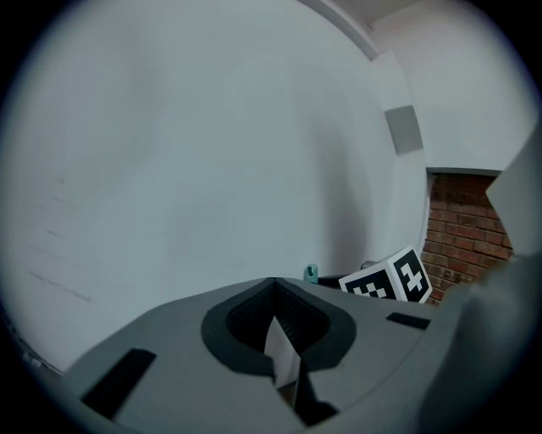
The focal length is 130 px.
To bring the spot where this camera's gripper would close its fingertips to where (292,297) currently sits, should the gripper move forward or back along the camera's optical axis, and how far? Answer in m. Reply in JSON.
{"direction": "back", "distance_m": 0.032}

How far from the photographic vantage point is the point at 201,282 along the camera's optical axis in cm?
17.0

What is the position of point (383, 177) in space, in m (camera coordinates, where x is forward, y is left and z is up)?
(0.386, -0.424, 0.145)

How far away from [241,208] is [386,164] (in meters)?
0.588

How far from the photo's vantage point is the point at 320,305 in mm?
61

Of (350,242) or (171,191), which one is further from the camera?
(350,242)

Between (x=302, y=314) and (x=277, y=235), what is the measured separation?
0.495ft

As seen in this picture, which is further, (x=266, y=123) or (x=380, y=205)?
(x=380, y=205)

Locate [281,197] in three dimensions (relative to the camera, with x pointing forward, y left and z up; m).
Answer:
(0.209, -0.016, 0.031)

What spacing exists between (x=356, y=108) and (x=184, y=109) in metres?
0.440

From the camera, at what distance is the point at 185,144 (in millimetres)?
136

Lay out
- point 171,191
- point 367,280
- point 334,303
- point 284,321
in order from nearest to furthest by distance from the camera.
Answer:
point 334,303 < point 284,321 < point 367,280 < point 171,191

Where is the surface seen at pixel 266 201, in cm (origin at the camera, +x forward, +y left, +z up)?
(19.8, 0.9, 2.2)

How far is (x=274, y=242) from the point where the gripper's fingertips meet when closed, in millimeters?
106

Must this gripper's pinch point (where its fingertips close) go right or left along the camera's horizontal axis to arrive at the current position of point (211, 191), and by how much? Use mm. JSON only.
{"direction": "left", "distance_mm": 89}

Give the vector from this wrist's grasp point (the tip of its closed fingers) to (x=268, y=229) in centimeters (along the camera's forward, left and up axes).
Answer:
(9.7, 1.3, 3.1)

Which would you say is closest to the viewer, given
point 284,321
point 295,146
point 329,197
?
point 284,321

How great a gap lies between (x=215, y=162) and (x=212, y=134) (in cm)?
4.0

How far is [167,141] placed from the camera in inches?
4.89

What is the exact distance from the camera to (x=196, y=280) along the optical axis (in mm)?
166

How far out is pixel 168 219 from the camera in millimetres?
141

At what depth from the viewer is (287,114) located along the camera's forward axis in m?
0.189

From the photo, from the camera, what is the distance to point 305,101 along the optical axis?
20.0cm

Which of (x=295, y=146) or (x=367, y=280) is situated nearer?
(x=367, y=280)

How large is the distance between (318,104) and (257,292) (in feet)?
1.106

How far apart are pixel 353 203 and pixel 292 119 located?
0.253 metres

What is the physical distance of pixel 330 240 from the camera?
0.924 ft
